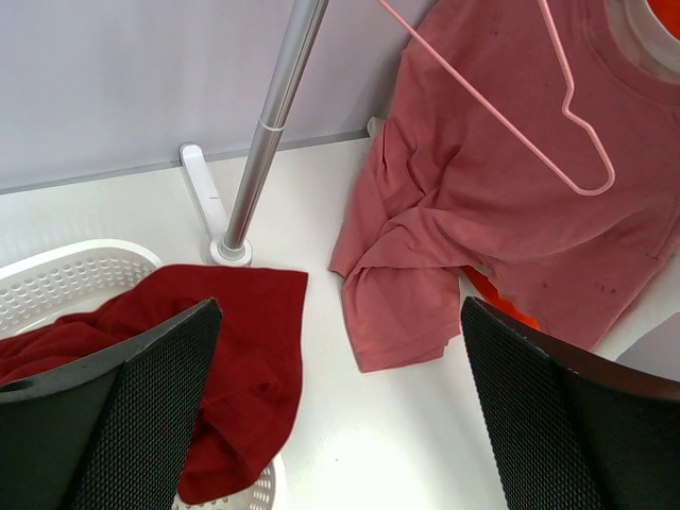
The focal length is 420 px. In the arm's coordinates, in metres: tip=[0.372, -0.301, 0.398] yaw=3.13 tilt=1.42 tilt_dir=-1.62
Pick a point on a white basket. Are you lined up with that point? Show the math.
White basket: at (71, 278)
Spot straight below the gripper: (258, 431)
Gap right in the picture ≈ -0.217 m
Gap up in the picture ≈ 0.153 m
Picture right, in the arm's axes = (cos(yaw), sin(yaw)) = (cos(3.13), sin(3.13)) = (-1.000, 0.012)
Picture up, in the arm's axes = (-sin(yaw), cos(yaw)) = (-0.012, -1.000)
Move = gap right × picture right + gap up × picture up = -0.217 × (-1.000, 0.012) + 0.153 × (-0.012, -1.000) = (0.215, -0.156) m
New position = tip + move = (0.372, -0.301) + (0.215, -0.156) = (0.587, -0.457) m
Length of the move = √(0.215² + (-0.156)²) = 0.266 m
Lined up (within 0.02 m)? 0.266 ≥ 0.02, so no
